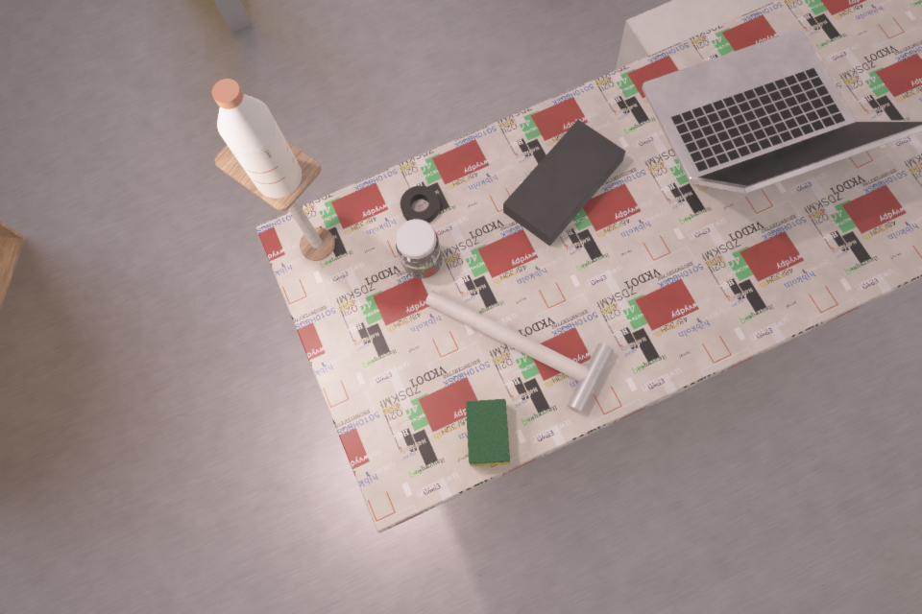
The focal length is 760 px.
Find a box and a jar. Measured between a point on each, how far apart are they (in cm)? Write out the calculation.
Box: pixel (564, 181), depth ≈ 124.8 cm
Jar: pixel (419, 248), depth ≈ 115.9 cm
Offset in the image plane ≈ 26.0 cm
Depth offset = 124.8 - 115.9 = 8.9 cm
Distance = sqrt(offset in the image plane^2 + depth offset^2) = sqrt(26.0^2 + 8.9^2) = 27.5 cm
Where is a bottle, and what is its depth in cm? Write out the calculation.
Location: (255, 140)
Opposite edges: (231, 150), (277, 125)
Size in the image = sqrt((277 - 231)^2 + (150 - 125)^2) = 52 px
Real size ≈ 5.9 cm
Distance = focal length * real size / size in the image = 760 * 5.9 / 52 = 86.2 cm
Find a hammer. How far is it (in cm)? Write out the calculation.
Location: (533, 349)
Opposite edges: (427, 296), (597, 381)
Size in the image = sqrt((597 - 427)^2 + (381 - 296)^2) = 190 px
Real size ≈ 29.5 cm
Distance = focal length * real size / size in the image = 760 * 29.5 / 190 = 118.0 cm
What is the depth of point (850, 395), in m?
1.893
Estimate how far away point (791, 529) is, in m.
1.805
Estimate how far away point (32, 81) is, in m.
2.351
